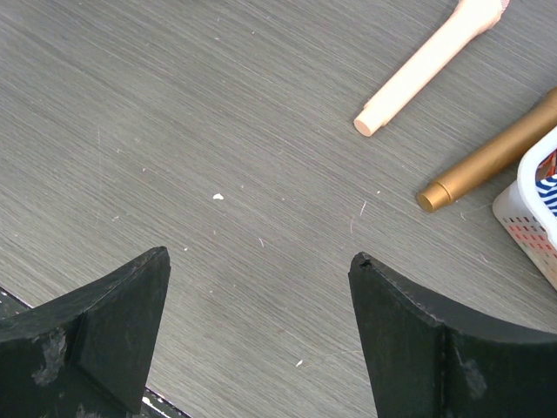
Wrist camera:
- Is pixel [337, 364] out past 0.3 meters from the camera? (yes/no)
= yes
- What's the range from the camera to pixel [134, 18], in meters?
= 0.422
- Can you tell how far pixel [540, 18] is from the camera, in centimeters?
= 47.2
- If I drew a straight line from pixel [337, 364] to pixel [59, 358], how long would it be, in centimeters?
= 33.8
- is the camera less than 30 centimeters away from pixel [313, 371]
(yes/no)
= no
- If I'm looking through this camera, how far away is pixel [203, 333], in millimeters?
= 362
